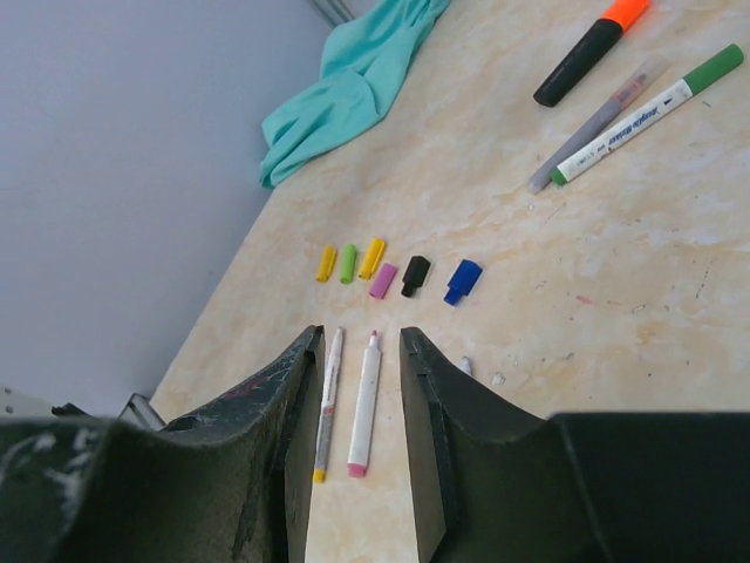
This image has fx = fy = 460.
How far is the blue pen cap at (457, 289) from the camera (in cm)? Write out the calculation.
Real size ≈ 3.4 cm
Endpoints: (448, 304), (474, 263)
Size in the image = √((474 - 448)² + (304 - 263)²) = 49 px
Depth = focal length · real size / size in the image = 460 · 3.4 / 49 = 31.9 cm
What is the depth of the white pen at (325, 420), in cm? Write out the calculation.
Real size ≈ 12.7 cm
Endpoints: (318, 482), (337, 328)
Size in the image = √((337 - 318)² + (482 - 328)²) = 155 px
Depth = focal length · real size / size in the image = 460 · 12.7 / 155 = 37.7 cm
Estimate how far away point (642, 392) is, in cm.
21.5
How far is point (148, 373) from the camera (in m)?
0.691
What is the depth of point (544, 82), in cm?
36.9
